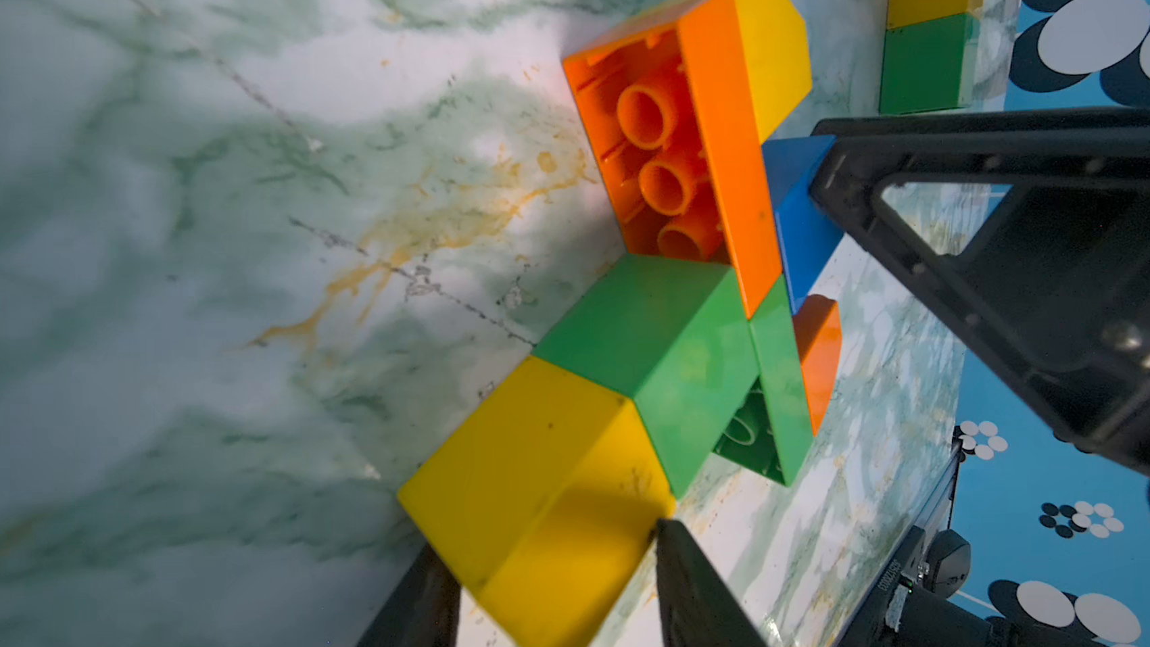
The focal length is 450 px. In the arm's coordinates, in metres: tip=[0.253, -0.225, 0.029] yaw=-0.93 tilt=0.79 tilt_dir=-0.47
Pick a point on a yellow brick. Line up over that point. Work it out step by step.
Yellow brick: pixel (512, 470)
Where the gripper would land: (549, 545)
Error right in the picture ≈ -0.011 m
Error up in the picture ≈ 0.021 m
Picture right, in the arm's axes = (cos(yaw), sin(yaw)) = (cos(-0.93), sin(-0.93)) = (0.598, -0.802)
Picture up, in the arm's axes = (-sin(yaw), cos(yaw)) = (0.802, 0.598)
Move = error right * picture right + error up * picture up = -0.011 * (0.598, -0.802) + 0.021 * (0.802, 0.598) = (0.010, 0.021) m
New position = tip + move = (0.253, -0.225) + (0.010, 0.021) = (0.263, -0.204) m
Length of the move = sqrt(0.010^2 + 0.021^2) = 0.023 m
Lined up already (within 0.02 m)? 0.023 >= 0.02, so no
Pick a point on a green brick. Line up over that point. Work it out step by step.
Green brick: pixel (652, 343)
Where the gripper would land: (549, 545)
Error right in the picture ≈ 0.018 m
Error up in the picture ≈ 0.039 m
Picture right, in the arm's axes = (cos(yaw), sin(yaw)) = (cos(-0.93), sin(-0.93)) = (0.598, -0.802)
Picture up, in the arm's axes = (-sin(yaw), cos(yaw)) = (0.802, 0.598)
Move = error right * picture right + error up * picture up = 0.018 * (0.598, -0.802) + 0.039 * (0.802, 0.598) = (0.042, 0.009) m
New position = tip + move = (0.253, -0.225) + (0.042, 0.009) = (0.295, -0.216) m
Length of the move = sqrt(0.042^2 + 0.009^2) = 0.043 m
Lined up already (within 0.02 m)? 0.043 >= 0.02, so no
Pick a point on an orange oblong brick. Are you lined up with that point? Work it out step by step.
Orange oblong brick: pixel (723, 139)
Where the gripper would land: (549, 545)
Error right in the picture ≈ 0.032 m
Error up in the picture ≈ 0.077 m
Picture right, in the arm's axes = (cos(yaw), sin(yaw)) = (cos(-0.93), sin(-0.93)) = (0.598, -0.802)
Picture up, in the arm's axes = (-sin(yaw), cos(yaw)) = (0.802, 0.598)
Move = error right * picture right + error up * picture up = 0.032 * (0.598, -0.802) + 0.077 * (0.802, 0.598) = (0.081, 0.020) m
New position = tip + move = (0.253, -0.225) + (0.081, 0.020) = (0.334, -0.205) m
Length of the move = sqrt(0.081^2 + 0.020^2) = 0.083 m
Lined up (within 0.02 m)? 0.083 >= 0.02, so no
